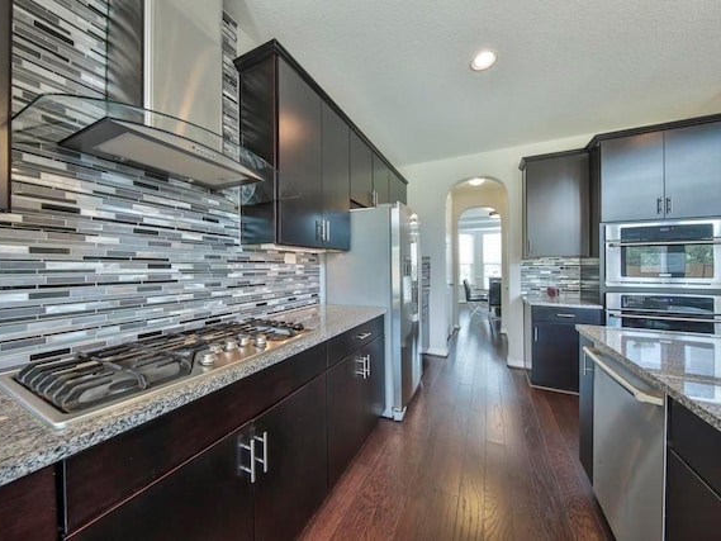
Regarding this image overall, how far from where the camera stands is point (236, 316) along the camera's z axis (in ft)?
5.63

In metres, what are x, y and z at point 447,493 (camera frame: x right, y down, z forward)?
(0.46, 1.19, 1.59)

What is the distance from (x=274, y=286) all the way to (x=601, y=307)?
9.33 ft

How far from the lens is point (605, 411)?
4.31 ft

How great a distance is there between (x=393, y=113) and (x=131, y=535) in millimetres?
3007

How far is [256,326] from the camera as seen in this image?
155 centimetres

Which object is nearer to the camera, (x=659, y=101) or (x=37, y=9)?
(x=37, y=9)

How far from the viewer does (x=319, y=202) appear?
2.00 metres

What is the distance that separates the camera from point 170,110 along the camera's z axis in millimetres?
1180

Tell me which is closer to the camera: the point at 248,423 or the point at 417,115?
the point at 248,423

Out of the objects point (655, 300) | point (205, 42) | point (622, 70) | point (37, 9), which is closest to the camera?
point (37, 9)

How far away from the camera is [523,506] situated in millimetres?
1503

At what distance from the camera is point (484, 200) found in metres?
5.68

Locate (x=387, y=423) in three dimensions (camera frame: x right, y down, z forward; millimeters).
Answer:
(202, 1185, 2304)

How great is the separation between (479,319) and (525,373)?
138 inches

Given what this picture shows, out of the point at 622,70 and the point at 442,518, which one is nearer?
the point at 442,518

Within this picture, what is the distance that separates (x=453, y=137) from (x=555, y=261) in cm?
183

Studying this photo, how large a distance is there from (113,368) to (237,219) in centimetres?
103

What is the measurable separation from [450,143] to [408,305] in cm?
205

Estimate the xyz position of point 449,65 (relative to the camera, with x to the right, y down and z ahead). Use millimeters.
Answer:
(611, -1423, 2066)

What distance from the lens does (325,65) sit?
81.1 inches

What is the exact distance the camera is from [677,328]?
247cm

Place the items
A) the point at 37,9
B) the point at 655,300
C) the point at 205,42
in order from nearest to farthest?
the point at 37,9 → the point at 205,42 → the point at 655,300
